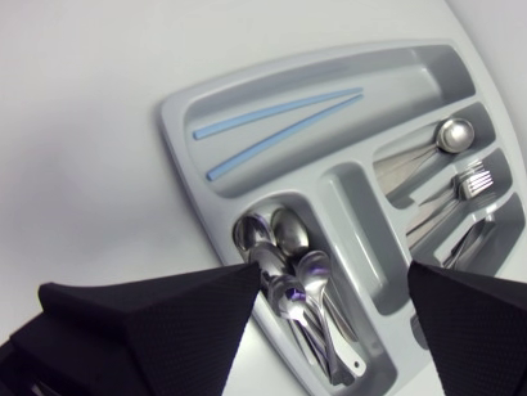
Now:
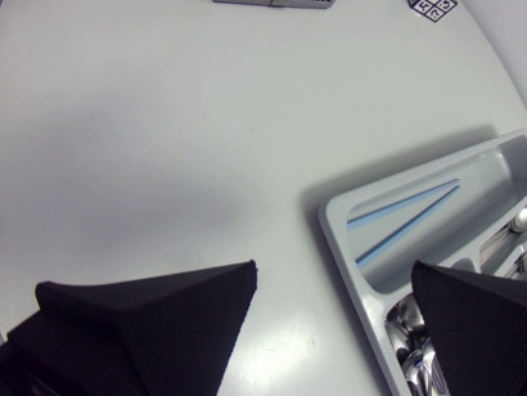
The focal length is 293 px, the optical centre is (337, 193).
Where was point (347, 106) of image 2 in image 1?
[217, 20]
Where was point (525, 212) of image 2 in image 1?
[458, 130]
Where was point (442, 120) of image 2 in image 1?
[342, 30]
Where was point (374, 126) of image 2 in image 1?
[247, 36]
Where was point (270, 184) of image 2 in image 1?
[122, 100]
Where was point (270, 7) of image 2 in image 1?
out of view
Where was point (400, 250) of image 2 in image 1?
[271, 160]
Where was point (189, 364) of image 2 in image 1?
on the gripper
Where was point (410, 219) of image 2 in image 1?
[286, 126]
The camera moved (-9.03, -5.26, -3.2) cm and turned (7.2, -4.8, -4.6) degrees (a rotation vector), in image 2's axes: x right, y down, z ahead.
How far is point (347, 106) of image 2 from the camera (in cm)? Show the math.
In image 1: (217, 20)
Lens distortion: too large to triangulate
Estimated depth ~ 28.0 cm
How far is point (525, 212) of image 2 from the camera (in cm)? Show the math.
In image 1: (458, 130)
Lens distortion: too large to triangulate
Estimated depth ~ 36.7 cm
